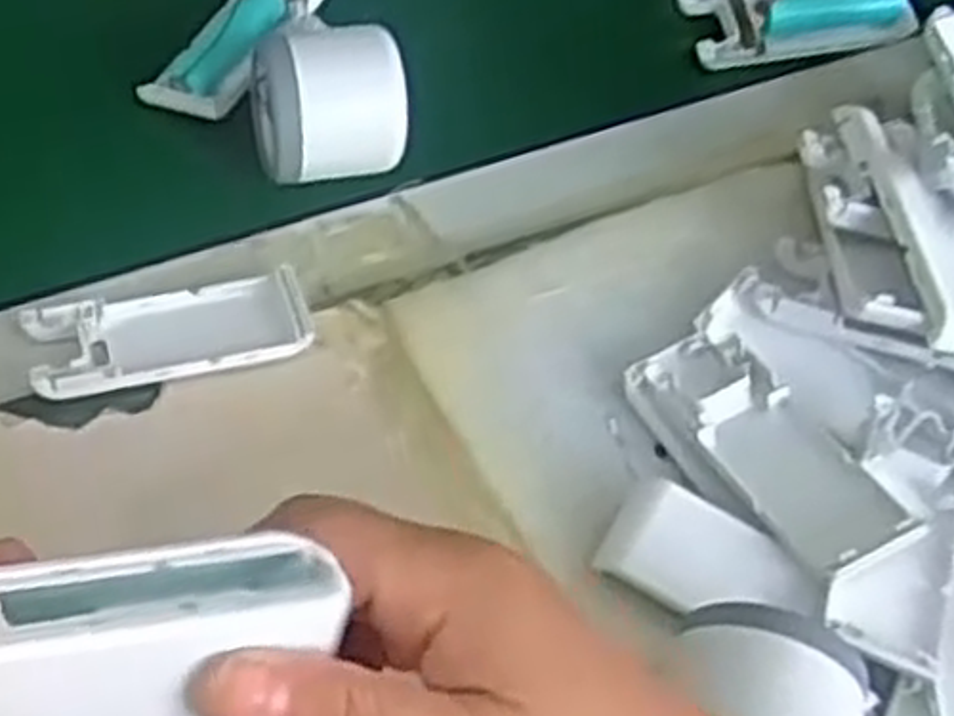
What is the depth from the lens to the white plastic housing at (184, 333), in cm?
51.8
